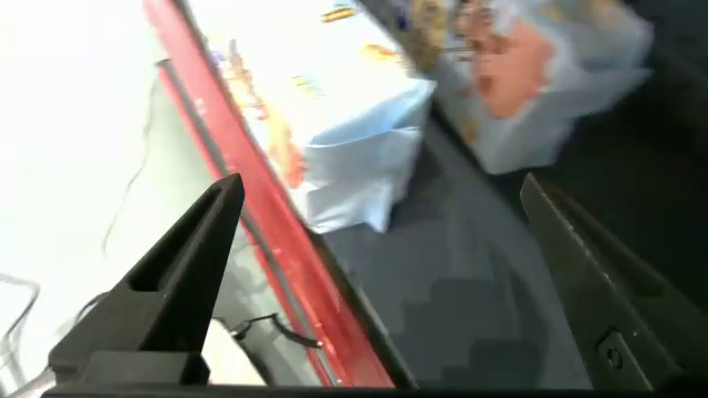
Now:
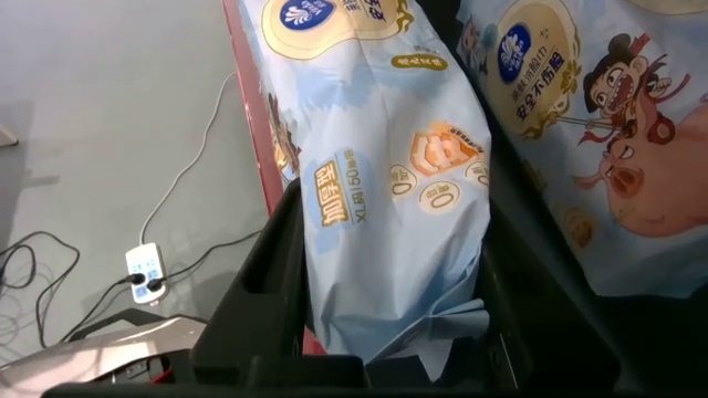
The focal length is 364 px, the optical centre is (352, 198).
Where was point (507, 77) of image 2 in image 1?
[405, 28]
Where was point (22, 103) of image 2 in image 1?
out of view
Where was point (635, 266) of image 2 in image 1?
[505, 143]
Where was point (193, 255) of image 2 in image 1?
hidden
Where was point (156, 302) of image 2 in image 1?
hidden
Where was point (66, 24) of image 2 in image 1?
out of view
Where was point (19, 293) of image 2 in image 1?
out of view
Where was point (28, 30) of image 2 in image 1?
out of view
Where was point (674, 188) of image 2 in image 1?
[510, 81]
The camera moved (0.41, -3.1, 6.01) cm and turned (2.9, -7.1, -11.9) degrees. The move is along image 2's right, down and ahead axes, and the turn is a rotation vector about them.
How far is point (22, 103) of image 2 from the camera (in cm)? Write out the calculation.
Match in image 1: out of view, so can't triangulate
Depth ≈ 141.0 cm
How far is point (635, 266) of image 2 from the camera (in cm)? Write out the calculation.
Match in image 1: (505, 143)
Lens distortion: small
With the camera's turn undone = (505, 143) rotated by (-2.9, 7.1, 11.9) degrees = (567, 198)
Parallax in x = 567 - 635 = -68 px
Pixels from centre = 567 - 352 = 215 px
Depth = (focal length * move right - pixels from centre * move ahead) / parallax = (364 * 0.41 - 215 * 6.01) / (-68) = (149.24 - 1292.15) / (-68) = -1142.91 / (-68) = 16.8 cm
